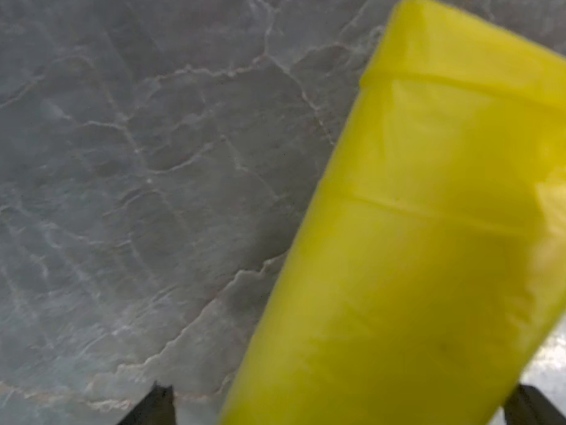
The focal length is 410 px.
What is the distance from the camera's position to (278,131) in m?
0.10

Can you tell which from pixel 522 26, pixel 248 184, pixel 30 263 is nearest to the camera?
pixel 522 26

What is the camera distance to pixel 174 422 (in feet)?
0.33

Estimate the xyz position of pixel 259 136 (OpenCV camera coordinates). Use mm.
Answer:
(-5, -18, 100)

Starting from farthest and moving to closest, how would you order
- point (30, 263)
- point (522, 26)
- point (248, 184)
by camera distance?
point (30, 263)
point (248, 184)
point (522, 26)

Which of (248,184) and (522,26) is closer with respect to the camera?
(522,26)

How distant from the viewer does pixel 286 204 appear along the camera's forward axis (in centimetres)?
10.5

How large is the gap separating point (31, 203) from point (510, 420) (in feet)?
0.43

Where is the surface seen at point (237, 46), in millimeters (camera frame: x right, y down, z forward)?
(-10, -36, 95)

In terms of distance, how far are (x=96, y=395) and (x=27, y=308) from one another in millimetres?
32

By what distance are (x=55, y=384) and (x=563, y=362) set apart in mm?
147

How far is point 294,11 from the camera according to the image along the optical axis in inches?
3.54

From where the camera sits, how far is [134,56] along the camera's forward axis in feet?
0.33

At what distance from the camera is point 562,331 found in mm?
100

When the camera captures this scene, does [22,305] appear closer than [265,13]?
No

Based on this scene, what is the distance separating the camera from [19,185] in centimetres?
11.9

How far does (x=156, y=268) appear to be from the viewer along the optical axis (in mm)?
118

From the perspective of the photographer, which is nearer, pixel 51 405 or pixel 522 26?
pixel 522 26

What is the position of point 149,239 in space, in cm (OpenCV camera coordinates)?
(-3.4, 0.6, 11.6)

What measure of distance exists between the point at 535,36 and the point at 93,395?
15.2 centimetres

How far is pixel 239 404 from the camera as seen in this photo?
82 mm

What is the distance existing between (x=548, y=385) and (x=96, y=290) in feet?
0.41

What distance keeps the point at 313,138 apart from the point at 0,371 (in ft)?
0.39
